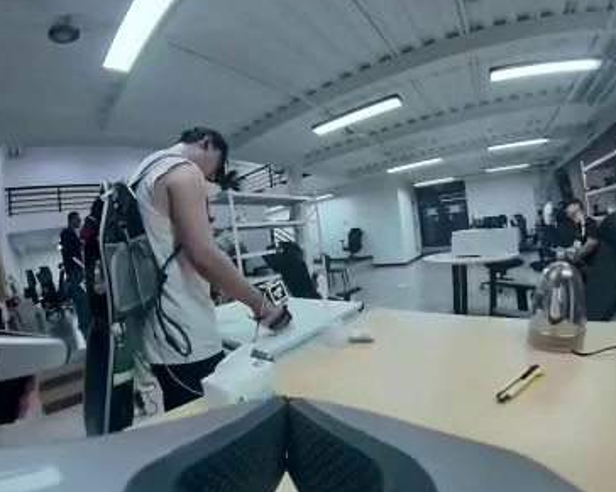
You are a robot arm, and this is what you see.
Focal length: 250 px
**Of point (484, 337) and the yellow pen, which lies nearer to the camera?**
the yellow pen

**Give an estimate of the distance between point (65, 136) and point (313, 301). [m]**
around 3.49 m

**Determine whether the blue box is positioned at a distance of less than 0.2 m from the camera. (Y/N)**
not found

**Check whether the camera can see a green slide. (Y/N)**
N

**Find a white box. Give the pixel, then the depth in m.**
(229, 377), 0.45 m

